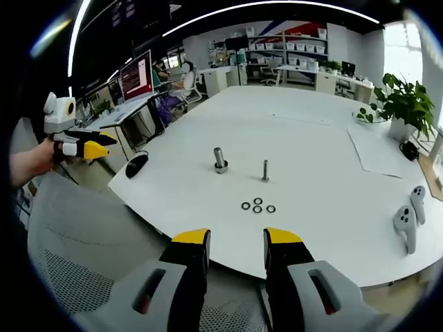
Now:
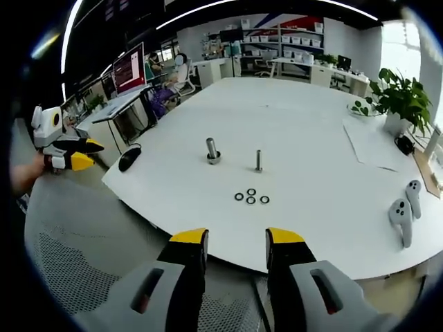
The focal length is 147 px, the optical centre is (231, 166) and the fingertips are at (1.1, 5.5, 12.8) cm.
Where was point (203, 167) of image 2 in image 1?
[210, 175]
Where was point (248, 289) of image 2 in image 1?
[253, 296]
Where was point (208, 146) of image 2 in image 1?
[215, 156]
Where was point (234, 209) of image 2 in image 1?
[240, 218]
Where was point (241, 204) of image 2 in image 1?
[248, 213]
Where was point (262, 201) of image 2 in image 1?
[268, 211]
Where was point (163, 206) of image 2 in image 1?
[170, 213]
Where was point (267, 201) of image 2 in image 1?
[273, 210]
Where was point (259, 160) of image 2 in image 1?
[266, 169]
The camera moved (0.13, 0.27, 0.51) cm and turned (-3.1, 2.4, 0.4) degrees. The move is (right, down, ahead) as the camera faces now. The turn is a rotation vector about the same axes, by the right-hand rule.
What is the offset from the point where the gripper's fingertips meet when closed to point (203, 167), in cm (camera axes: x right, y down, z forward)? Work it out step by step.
Same point in image 1: (210, 175)
Lens distortion: small
Without the rotation = (210, 175) rotated by (3.1, -2.4, -0.4) degrees = (204, 167)
Parallax in x = 204 - 203 = 1 px, too small to triangulate
Depth by eye ≈ 37.3 cm
Right of the camera = (x - centre x) * depth / focal length = (203 - 231) * 37.3 / 147 = -7.1 cm
Down from the camera = (y - centre y) * depth / focal length = (167 - 166) * 37.3 / 147 = 0.3 cm
Offset = (right, down, depth) - fingertips = (-7.1, 0.3, 37.3) - (1.1, 5.5, 12.8) = (-8.2, -5.2, 24.5) cm
Between the fingers? no
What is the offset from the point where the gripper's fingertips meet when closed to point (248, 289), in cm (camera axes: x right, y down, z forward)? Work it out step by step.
Same point in image 1: (253, 296)
Lens distortion: too large to triangulate
Depth by eye ≈ 16.6 cm
Right of the camera ≈ 2.7 cm
Down from the camera ≈ 19.2 cm
Offset = (right, down, depth) - fingertips = (2.7, 19.2, 16.6) - (1.1, 5.5, 12.8) = (1.6, 13.7, 3.8) cm
Between the fingers? no
